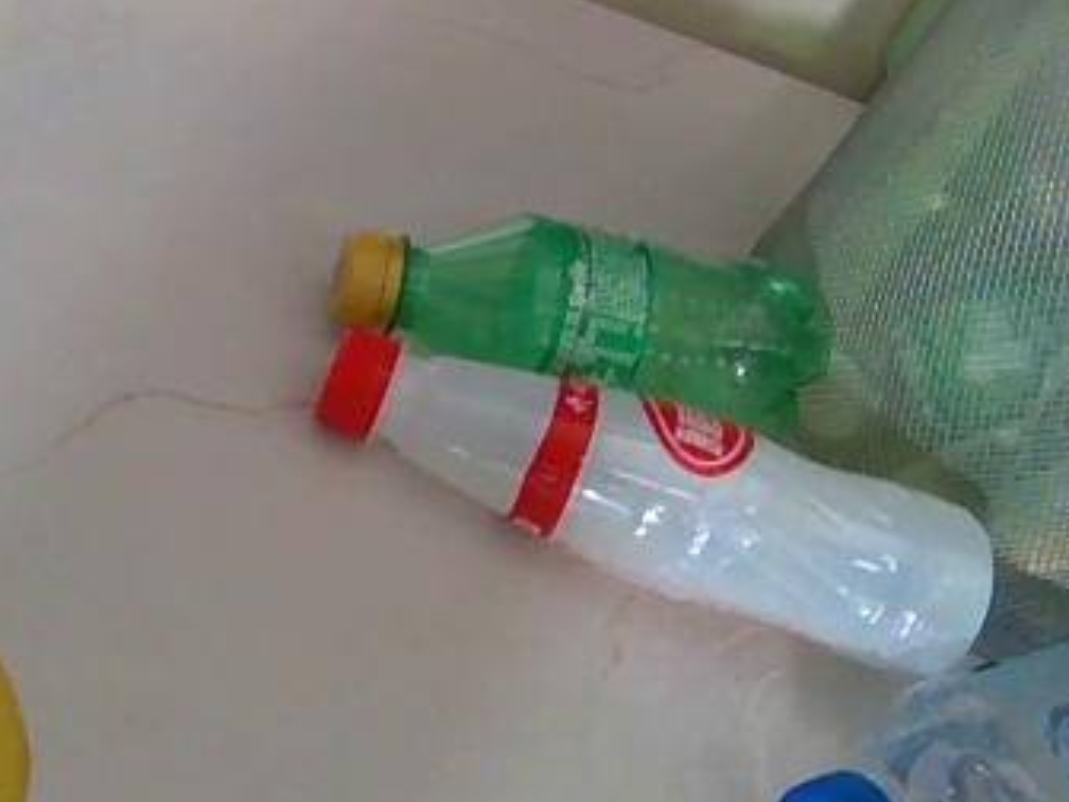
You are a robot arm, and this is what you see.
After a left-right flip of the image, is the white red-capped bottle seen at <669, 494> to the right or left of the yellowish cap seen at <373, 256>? left
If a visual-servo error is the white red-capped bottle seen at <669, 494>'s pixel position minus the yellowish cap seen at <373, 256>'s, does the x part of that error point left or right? right
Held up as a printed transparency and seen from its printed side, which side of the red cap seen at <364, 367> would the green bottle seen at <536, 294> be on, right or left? right
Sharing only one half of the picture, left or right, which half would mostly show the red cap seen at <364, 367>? left
